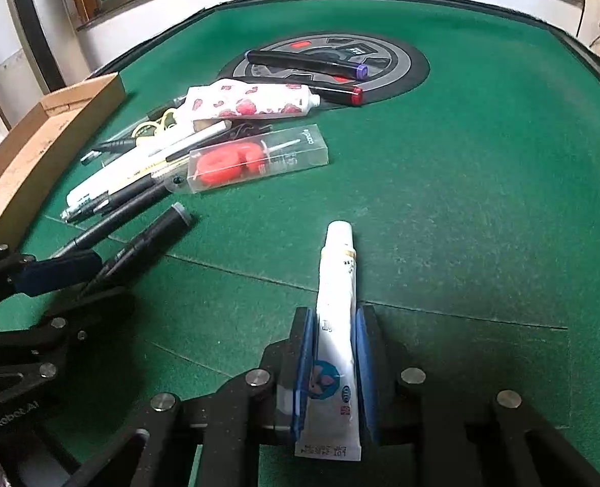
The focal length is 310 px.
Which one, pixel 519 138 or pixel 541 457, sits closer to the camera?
pixel 541 457

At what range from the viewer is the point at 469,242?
0.473 ft

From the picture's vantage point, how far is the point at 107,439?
0.108m

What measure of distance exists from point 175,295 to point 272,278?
2.05 inches

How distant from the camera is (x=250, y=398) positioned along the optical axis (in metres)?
0.072

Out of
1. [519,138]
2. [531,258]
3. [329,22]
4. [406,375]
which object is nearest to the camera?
[406,375]

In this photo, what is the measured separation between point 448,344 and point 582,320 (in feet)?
0.259

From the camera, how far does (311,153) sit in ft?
0.609

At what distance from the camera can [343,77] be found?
25.9cm

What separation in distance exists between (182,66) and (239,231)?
0.328m

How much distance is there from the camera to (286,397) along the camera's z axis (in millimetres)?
74

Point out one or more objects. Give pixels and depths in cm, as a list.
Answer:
- white tube (336, 299): 12.4 cm

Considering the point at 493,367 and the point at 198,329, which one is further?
the point at 198,329

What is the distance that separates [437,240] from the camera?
5.82 inches

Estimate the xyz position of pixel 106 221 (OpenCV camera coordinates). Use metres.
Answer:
(-0.133, -0.014, 0.184)

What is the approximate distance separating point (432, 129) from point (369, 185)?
0.078 m

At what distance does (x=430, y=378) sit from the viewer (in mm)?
73

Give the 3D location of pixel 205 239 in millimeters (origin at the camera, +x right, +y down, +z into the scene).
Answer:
(-53, -2, 170)
